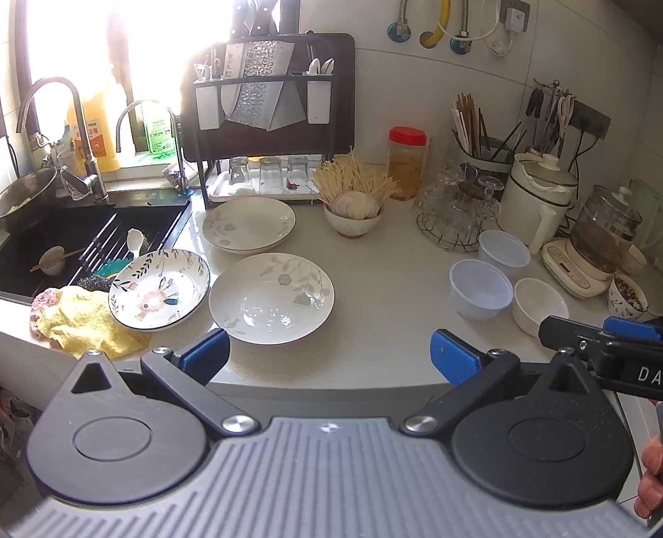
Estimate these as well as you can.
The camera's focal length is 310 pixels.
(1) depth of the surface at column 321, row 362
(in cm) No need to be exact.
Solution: Approximately 40 cm.
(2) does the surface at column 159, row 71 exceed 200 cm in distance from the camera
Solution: No.
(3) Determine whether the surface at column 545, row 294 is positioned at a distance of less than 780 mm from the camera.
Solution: Yes.
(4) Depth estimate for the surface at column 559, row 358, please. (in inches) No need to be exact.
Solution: Approximately 3 in.
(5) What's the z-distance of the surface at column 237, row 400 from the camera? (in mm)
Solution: Approximately 370 mm.
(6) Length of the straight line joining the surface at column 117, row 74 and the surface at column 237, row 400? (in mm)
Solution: Approximately 975 mm.
